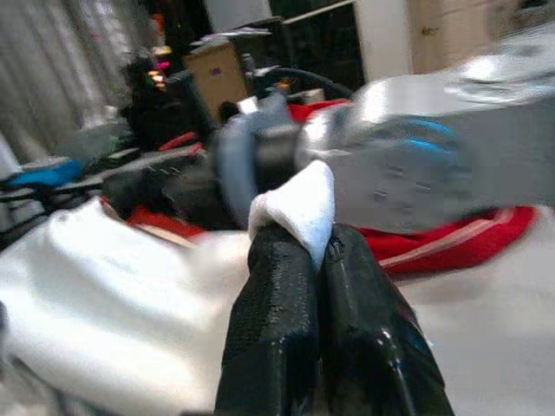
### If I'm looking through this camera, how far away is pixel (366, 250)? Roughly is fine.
Maybe 7 cm.

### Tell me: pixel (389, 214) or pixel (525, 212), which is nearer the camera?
Pixel (389, 214), by the look of it.

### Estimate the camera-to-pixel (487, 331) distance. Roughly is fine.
Somewhere near 28 cm.

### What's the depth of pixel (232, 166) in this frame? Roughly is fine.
I'd say 16 cm.

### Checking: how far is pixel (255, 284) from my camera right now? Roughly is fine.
Pixel (255, 284) sits about 6 cm away.

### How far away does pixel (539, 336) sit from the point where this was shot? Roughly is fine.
Looks like 26 cm.

